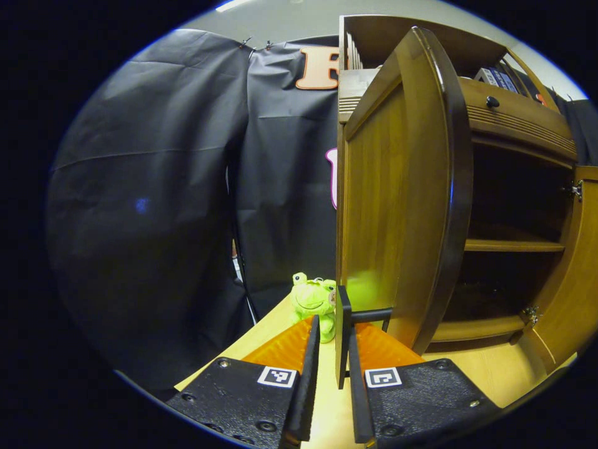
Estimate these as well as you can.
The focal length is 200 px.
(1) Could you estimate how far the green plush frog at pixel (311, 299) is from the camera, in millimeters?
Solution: approximately 499 mm
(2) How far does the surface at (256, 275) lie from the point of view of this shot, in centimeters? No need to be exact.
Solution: approximately 75 cm
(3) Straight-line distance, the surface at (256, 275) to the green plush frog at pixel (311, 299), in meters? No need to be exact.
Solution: approximately 0.32 m
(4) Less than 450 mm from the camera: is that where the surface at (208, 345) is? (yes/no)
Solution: no
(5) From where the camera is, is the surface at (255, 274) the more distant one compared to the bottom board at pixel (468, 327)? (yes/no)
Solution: yes
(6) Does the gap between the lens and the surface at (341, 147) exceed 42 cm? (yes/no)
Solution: no
